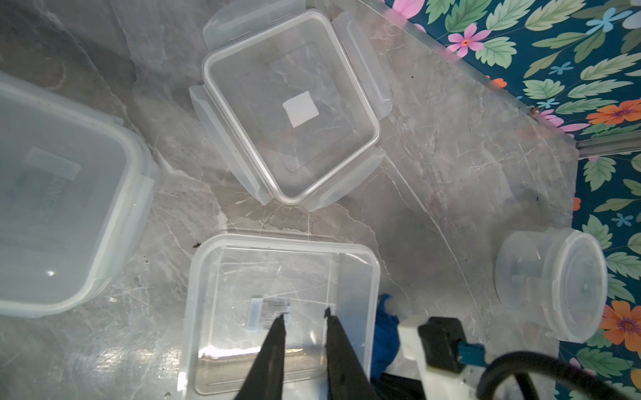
The z-distance from the camera to the surface at (248,105) is 252 millimetres.
The direct distance between the surface at (404,180) and the surface at (351,353) works out to 299 millimetres.
When the surface at (148,76) and the surface at (404,180) are compared by camera distance, the farther is the surface at (404,180).
Relative to the camera, the surface at (88,32) sits at a depth of 203 millimetres.
